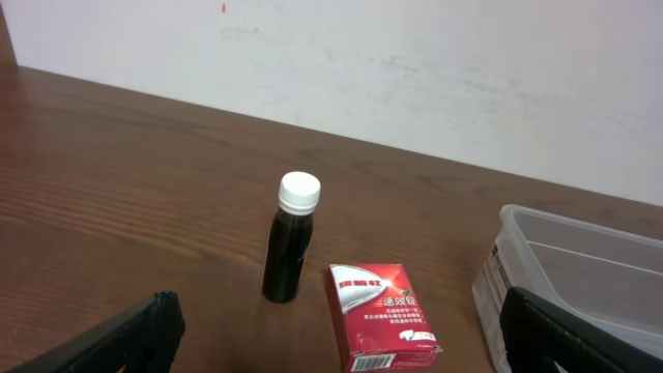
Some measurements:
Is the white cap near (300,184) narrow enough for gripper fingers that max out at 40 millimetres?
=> yes
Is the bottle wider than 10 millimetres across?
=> yes
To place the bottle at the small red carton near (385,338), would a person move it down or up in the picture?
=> down
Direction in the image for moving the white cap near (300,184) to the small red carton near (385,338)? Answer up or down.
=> down
